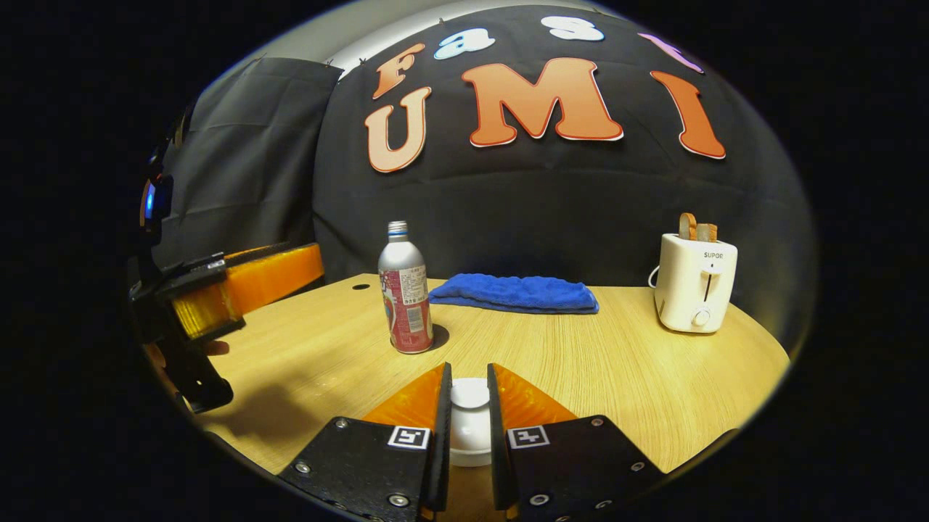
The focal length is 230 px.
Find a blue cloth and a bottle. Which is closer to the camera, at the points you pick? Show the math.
Blue cloth: at (511, 294), depth ≈ 48.5 cm
Bottle: at (401, 265), depth ≈ 28.0 cm
Comparison: 28.0 < 48.5
Closer: bottle
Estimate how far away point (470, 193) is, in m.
0.590
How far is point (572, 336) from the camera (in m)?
0.334
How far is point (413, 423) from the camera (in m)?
0.080
